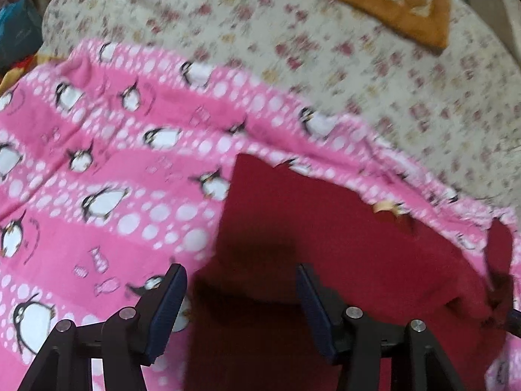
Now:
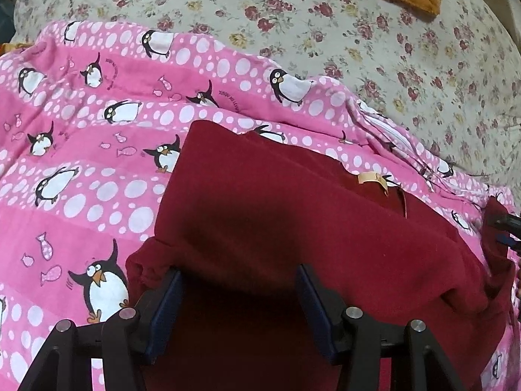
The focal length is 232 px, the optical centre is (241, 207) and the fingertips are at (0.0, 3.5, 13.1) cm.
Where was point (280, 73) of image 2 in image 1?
[309, 111]
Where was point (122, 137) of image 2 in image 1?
[166, 163]
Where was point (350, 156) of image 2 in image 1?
[367, 186]
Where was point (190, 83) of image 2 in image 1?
[227, 115]
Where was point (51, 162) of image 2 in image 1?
[93, 179]
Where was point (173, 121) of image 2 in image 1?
[211, 150]
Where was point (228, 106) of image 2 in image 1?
[260, 139]
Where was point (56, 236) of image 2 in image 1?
[111, 251]
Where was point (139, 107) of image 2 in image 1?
[178, 135]
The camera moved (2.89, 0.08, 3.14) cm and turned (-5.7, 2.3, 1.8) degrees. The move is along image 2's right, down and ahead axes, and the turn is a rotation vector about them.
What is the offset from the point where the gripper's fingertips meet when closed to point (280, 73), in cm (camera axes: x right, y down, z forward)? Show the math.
In image 1: (309, 111)
Lens distortion: too large to triangulate
Estimated depth: about 24.2 cm
Right of the camera: about 4.7 cm
Down from the camera: about -16.2 cm
From the fingertips = (right, down, depth) - fingertips = (4.7, -16.2, 24.2) - (0.0, 3.5, 13.1) = (4.7, -19.7, 11.1) cm
Between the fingers? no
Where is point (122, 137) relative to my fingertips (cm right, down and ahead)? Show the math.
In image 1: (166, 163)
Lens distortion: too large to triangulate
Estimated depth: about 21.9 cm
Right of the camera: about -13.0 cm
Down from the camera: about -7.6 cm
From the fingertips = (right, down, depth) - fingertips = (-13.0, -7.6, 21.9) - (0.0, 3.5, 13.1) = (-13.0, -11.1, 8.8) cm
Between the fingers? no
